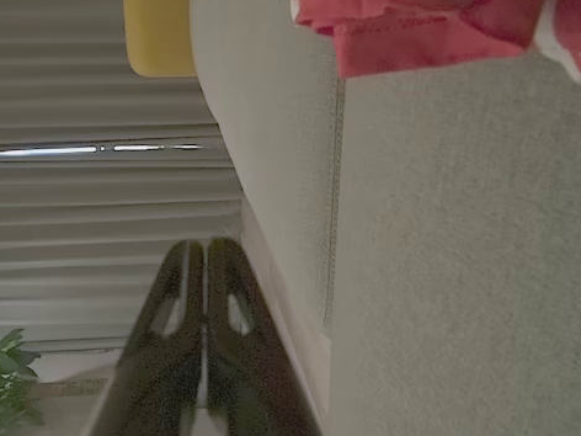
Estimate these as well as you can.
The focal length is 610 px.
I'd like the distance from the camera to the spot at (170,21).
Answer:
2651 mm.
Estimate depth: the spot at (421,277).
Answer:
272 mm.
depth from camera for the spot at (521,197)
Answer:
202 mm.
whether the spot at (549,88) is farther from the viewer than the spot at (51,143)
Return a boolean.
Answer:
False
